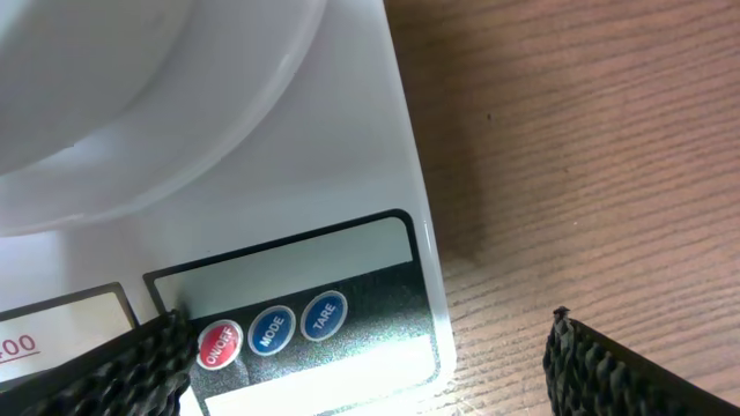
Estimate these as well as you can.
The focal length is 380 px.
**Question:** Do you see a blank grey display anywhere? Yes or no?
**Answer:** Yes.

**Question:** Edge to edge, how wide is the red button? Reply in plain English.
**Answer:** From the image, the width of the red button is estimated at 1.1 cm.

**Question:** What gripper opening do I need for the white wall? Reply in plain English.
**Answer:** I don't see the white wall anywhere in the frame.

